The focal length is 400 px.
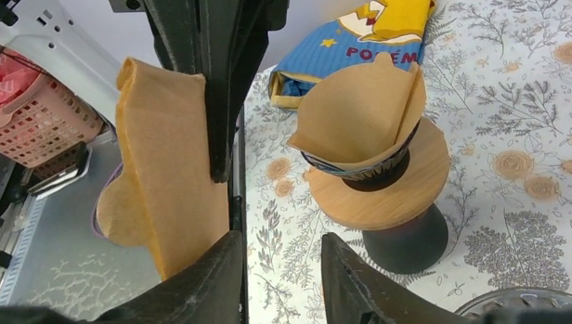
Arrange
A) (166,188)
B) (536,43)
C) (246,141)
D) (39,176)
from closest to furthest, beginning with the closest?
(166,188) → (536,43) → (246,141) → (39,176)

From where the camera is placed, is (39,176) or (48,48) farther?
(39,176)

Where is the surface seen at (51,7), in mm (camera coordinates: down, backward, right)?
(-154, -409, -235)

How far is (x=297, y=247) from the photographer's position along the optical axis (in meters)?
0.498

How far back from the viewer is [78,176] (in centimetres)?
83.1

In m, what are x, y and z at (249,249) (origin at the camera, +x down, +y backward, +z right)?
(0.116, -0.527, -0.049)

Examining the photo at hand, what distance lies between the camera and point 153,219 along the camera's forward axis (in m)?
0.101

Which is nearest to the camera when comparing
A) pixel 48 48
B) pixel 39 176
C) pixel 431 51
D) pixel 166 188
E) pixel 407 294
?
pixel 407 294

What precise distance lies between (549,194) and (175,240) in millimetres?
422

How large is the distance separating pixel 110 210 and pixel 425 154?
0.912 feet

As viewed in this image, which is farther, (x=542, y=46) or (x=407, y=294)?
(x=542, y=46)

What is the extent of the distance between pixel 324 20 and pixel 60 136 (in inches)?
24.09

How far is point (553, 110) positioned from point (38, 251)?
33.54 inches

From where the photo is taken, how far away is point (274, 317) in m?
0.451

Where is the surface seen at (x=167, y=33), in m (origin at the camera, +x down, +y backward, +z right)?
(-0.041, -0.132, -0.038)

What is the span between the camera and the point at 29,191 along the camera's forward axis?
0.866 meters

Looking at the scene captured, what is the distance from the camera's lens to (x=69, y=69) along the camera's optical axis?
0.425 m

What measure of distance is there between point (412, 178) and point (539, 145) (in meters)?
0.224

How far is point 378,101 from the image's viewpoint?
319 mm

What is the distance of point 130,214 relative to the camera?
0.320 ft

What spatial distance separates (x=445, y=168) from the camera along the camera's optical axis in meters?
0.312

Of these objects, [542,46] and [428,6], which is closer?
[542,46]

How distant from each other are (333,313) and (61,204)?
83.5 centimetres
